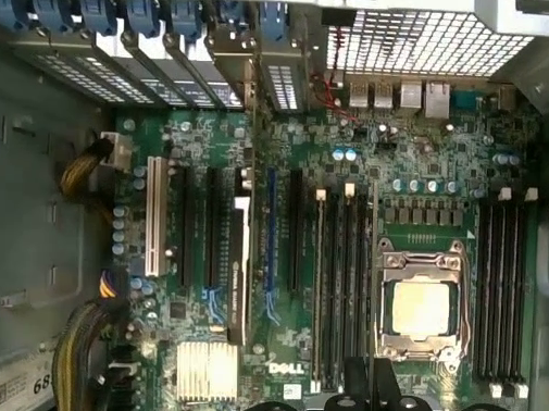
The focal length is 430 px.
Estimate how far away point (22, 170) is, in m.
0.229
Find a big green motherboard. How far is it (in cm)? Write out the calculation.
Position in the image: (288, 212)
Edge pixels: (131, 282), (531, 267)
Size in the image = √((531 − 131)² + (282 − 267)²) = 400 px
Actual size ≈ 30.2 cm
Distance = focal length × actual size ÷ size in the image = 430 × 30.2 ÷ 400 = 32.5 cm
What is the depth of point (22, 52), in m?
0.216
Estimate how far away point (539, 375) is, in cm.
32.5
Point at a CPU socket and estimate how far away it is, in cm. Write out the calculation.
Position in the image: (421, 322)
Edge pixels: (421, 359), (423, 253)
Size in the image = √((423 − 421)² + (359 − 253)²) = 106 px
Actual size ≈ 8.1 cm
Distance = focal length × actual size ÷ size in the image = 430 × 8.1 ÷ 106 = 32.9 cm
